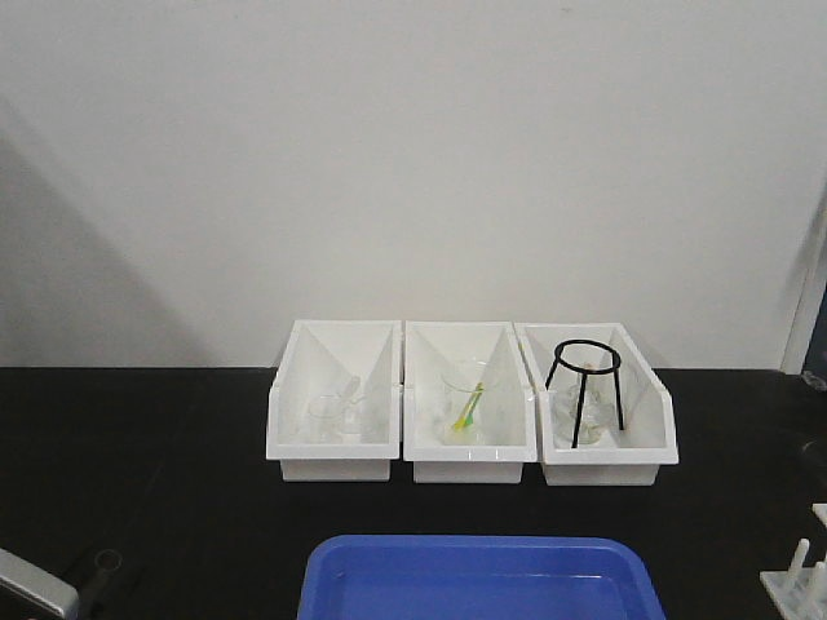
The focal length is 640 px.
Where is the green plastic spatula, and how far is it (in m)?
(469, 421), 0.843 m
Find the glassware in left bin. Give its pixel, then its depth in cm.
(348, 420), 87.6 cm
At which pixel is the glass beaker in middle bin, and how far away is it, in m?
(467, 415), 0.837 m
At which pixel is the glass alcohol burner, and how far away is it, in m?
(566, 381), 0.939 m
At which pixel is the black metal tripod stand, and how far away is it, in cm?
(558, 348), 90.9 cm
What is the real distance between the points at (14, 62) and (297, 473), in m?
0.643
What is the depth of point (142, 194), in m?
0.906
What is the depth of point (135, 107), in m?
0.859
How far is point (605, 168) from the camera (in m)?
0.891
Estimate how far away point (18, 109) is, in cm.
84.8
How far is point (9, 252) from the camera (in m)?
0.934
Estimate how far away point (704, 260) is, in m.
0.949
